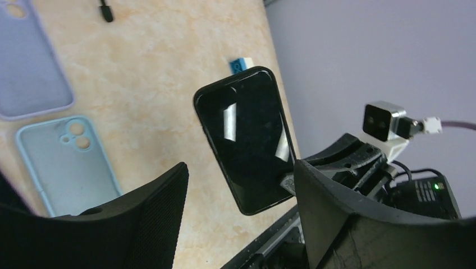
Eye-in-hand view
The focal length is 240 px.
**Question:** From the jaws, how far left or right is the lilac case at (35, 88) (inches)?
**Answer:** 9.1 inches to the left

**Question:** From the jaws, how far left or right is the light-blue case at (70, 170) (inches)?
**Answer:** 7.9 inches to the left

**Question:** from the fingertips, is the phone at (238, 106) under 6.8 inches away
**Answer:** Yes

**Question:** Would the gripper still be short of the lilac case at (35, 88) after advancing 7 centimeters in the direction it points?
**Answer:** Yes

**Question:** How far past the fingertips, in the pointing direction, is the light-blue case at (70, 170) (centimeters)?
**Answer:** About 6.7 centimeters

